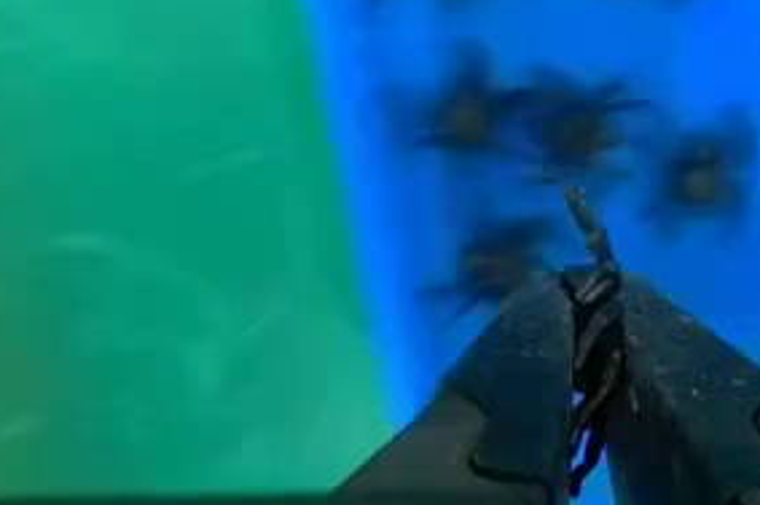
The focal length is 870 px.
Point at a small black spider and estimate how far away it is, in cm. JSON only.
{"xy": [503, 261], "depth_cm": 19.1}
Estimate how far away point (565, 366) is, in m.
0.079
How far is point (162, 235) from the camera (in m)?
0.177
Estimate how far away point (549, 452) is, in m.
0.064
